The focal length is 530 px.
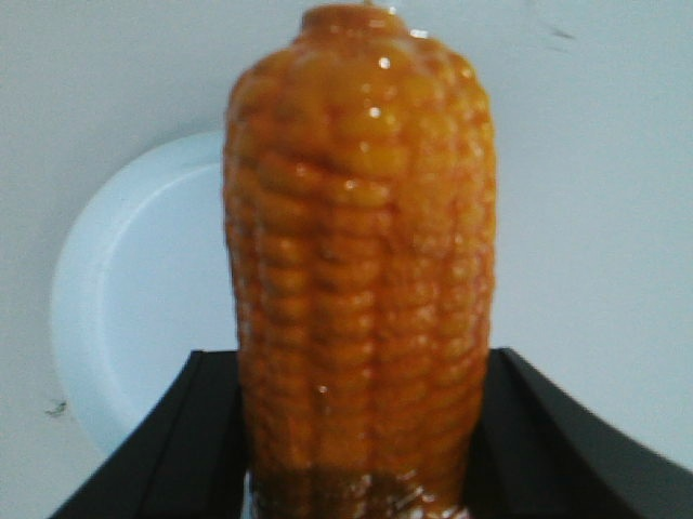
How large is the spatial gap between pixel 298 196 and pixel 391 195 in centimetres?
1.3

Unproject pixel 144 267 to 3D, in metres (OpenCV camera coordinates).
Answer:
(-0.097, 0.010, 0.262)

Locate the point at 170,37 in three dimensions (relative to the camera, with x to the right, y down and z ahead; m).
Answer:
(-0.082, -0.100, 0.257)

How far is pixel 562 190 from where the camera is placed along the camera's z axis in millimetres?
254

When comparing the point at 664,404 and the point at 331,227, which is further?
the point at 664,404

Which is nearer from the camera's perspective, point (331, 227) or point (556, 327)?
point (331, 227)

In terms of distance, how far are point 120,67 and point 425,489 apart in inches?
9.60

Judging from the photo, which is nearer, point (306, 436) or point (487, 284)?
point (306, 436)

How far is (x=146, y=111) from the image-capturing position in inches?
10.20

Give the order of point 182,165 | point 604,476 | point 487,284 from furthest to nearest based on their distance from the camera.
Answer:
point 182,165, point 487,284, point 604,476

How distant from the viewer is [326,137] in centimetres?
7.5

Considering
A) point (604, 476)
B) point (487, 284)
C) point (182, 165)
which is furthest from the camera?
point (182, 165)

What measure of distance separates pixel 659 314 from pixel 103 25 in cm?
29.9

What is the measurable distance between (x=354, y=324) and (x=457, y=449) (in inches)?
1.16

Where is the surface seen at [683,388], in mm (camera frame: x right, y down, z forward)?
(163, 68, 257)

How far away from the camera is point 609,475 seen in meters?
0.07

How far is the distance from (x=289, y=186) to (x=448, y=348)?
0.04m

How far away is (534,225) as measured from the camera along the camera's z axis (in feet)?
0.84

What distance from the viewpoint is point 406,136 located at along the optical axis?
2.98 inches

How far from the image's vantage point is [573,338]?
0.26m

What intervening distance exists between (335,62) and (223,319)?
7.97 inches

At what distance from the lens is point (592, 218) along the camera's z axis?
0.835 feet

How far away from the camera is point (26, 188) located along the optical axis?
0.863 feet
